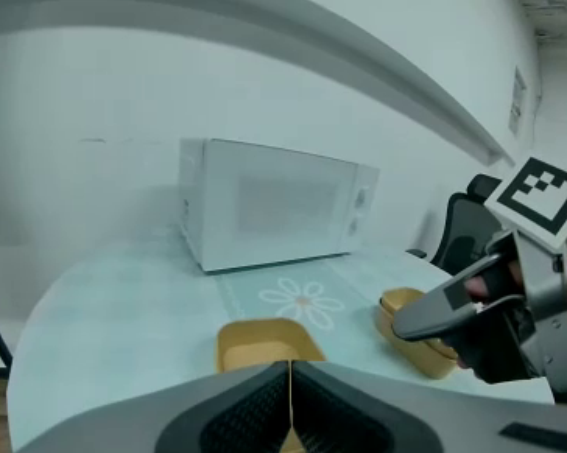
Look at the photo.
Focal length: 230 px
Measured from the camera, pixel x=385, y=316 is 34.8 centimeters away.
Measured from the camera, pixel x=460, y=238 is 122.6 centimeters away.
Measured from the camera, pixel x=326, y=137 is 92.2 centimeters away.
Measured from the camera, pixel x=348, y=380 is 7.6 centimeters away.
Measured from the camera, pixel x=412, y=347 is 29.8 centimeters away.
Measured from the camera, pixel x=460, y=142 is 136.1 centimeters away.
